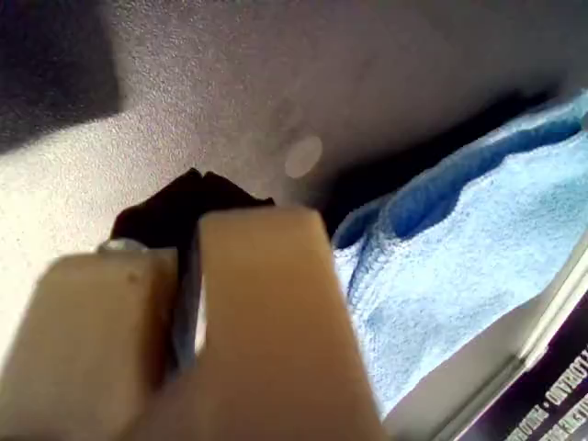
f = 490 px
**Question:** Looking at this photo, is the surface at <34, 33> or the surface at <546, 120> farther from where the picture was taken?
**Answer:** surface at <546, 120>

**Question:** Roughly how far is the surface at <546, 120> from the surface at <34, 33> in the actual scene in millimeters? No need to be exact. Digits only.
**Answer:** 168

